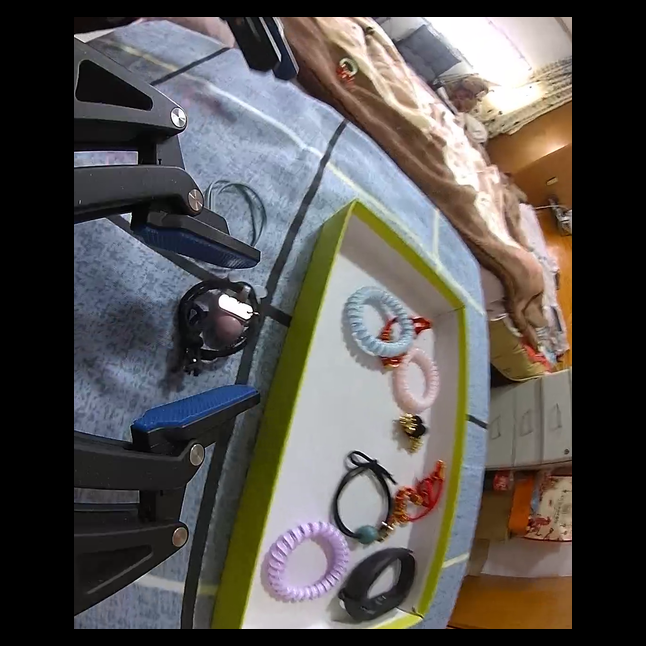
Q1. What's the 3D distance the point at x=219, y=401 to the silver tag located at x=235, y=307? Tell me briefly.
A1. roughly 4.9 cm

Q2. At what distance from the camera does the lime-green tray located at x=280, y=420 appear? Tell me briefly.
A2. 11.6 cm, roughly.

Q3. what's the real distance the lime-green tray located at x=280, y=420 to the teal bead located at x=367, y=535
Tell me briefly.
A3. Around 10.0 cm, point to point.

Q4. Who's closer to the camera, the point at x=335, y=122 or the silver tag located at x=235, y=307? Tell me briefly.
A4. The silver tag located at x=235, y=307 is in front.

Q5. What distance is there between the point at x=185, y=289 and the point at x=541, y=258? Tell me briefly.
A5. I get 185.4 cm.

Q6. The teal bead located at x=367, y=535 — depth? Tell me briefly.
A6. Looks like 13.9 cm.

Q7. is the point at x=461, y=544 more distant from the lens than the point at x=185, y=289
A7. Yes.

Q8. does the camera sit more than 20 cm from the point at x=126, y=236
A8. No.

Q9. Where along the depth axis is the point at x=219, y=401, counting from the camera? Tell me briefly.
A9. Depth: 9.3 cm.

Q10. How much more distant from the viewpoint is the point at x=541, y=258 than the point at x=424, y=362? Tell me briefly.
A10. 110.7 cm, approximately.

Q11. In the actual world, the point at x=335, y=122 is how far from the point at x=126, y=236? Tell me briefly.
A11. approx 25.0 cm

